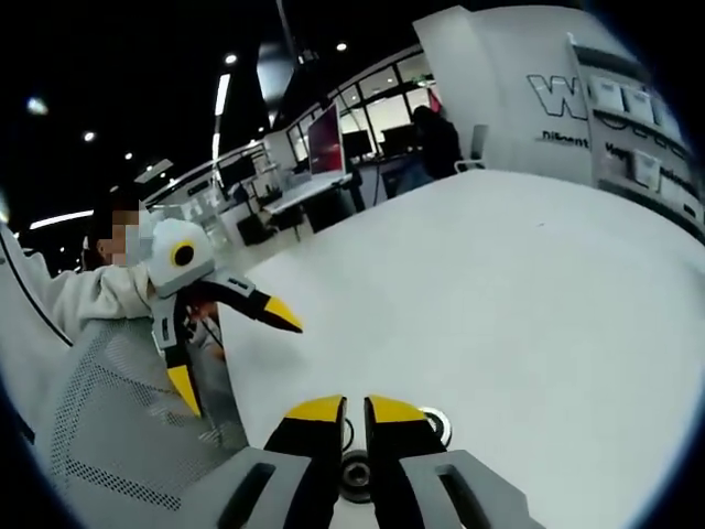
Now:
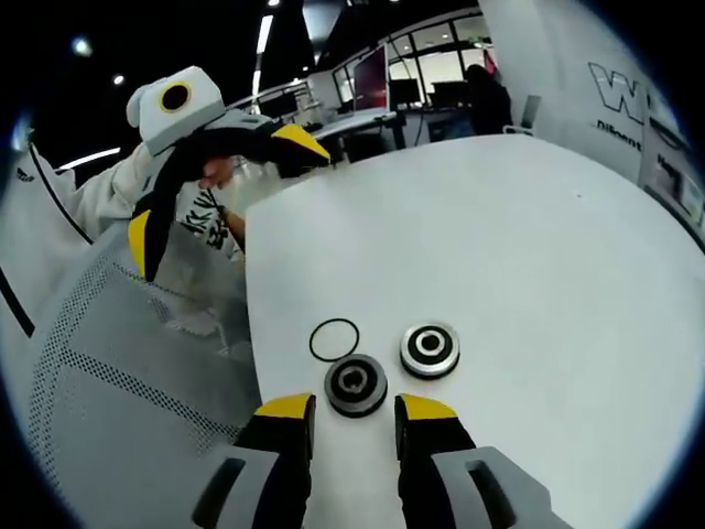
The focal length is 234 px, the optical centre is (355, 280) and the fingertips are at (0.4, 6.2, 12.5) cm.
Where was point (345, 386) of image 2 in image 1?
[351, 480]
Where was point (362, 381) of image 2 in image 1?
[366, 475]
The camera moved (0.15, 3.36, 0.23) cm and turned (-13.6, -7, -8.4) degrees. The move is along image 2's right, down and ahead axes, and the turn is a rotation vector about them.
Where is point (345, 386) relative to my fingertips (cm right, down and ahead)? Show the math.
In image 1: (351, 480)
Lens distortion: too large to triangulate
Depth by eye: about 14.1 cm
Right of the camera: about -0.7 cm
Down from the camera: about 6.9 cm
Offset = (right, down, depth) - fingertips = (-0.7, 6.9, 14.1) - (0.4, 6.2, 12.5) = (-1.1, 0.7, 1.6) cm
Would the fingertips close on that exact spot? no
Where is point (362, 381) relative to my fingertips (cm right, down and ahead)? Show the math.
In image 1: (366, 475)
Lens distortion: too large to triangulate
Depth by eye: about 14.0 cm
Right of the camera: about 0.5 cm
Down from the camera: about 6.5 cm
Offset = (right, down, depth) - fingertips = (0.5, 6.5, 14.0) - (0.4, 6.2, 12.5) = (0.1, 0.3, 1.5) cm
Would the fingertips close on that exact spot? maybe
